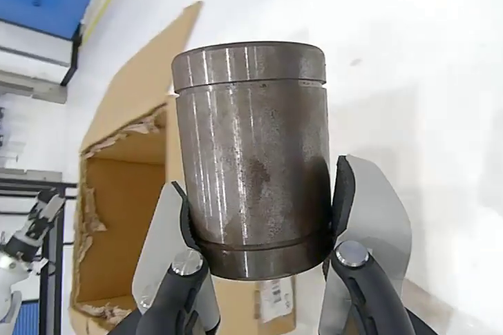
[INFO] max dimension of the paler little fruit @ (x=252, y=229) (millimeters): not in the image
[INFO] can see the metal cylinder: yes
